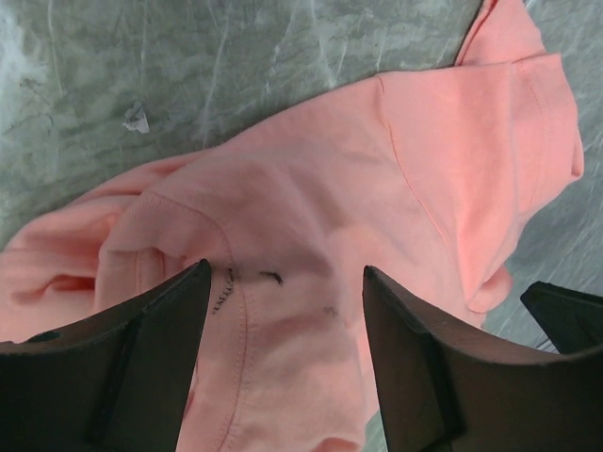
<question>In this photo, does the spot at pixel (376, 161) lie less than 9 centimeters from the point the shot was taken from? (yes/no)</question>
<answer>No.</answer>
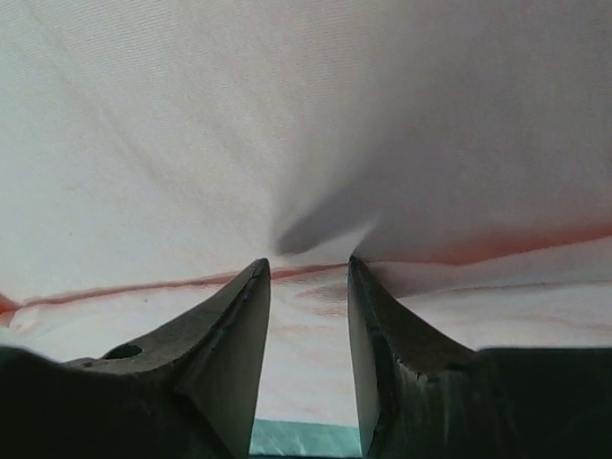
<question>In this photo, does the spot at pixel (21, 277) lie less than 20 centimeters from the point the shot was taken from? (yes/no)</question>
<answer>No.</answer>
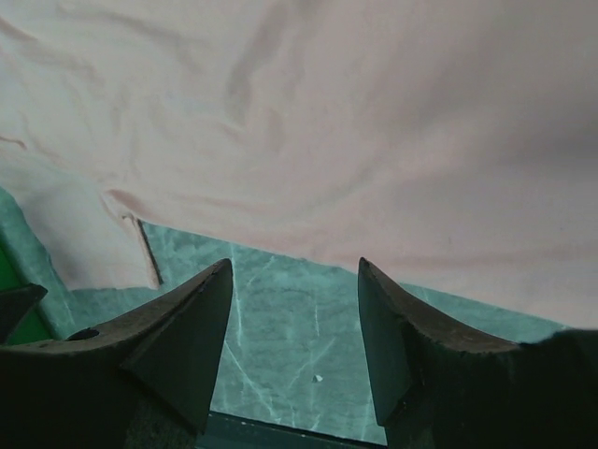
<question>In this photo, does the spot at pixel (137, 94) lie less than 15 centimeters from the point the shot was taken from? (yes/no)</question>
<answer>No.</answer>
